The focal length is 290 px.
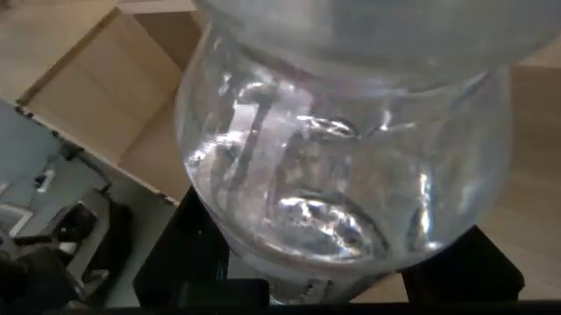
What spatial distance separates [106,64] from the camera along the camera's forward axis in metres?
0.70

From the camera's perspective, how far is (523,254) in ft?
1.20

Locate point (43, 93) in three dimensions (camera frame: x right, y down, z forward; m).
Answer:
(-0.522, -0.140, 0.630)

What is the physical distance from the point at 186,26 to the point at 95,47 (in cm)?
24.0

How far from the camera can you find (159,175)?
0.74 m

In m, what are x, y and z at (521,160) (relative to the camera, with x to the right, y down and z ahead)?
(0.359, 0.006, 0.423)

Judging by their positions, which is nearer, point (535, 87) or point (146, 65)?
point (535, 87)

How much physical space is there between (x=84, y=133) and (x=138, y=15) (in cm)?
32.4

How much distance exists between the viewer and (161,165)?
2.482ft

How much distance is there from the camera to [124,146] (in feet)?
2.63

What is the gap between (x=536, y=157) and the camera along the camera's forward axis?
0.42 meters

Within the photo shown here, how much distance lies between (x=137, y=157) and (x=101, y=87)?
20.8 centimetres

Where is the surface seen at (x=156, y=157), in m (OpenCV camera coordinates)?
(-0.337, 0.002, 0.786)

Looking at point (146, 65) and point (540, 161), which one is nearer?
point (540, 161)

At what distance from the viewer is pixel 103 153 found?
0.76 meters

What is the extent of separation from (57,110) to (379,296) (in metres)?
0.77

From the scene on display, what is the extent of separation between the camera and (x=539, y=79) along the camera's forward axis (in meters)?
0.46

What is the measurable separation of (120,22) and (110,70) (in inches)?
4.64

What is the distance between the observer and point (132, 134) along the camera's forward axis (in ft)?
2.65

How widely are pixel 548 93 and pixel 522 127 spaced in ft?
0.24

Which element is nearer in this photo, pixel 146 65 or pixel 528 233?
pixel 528 233
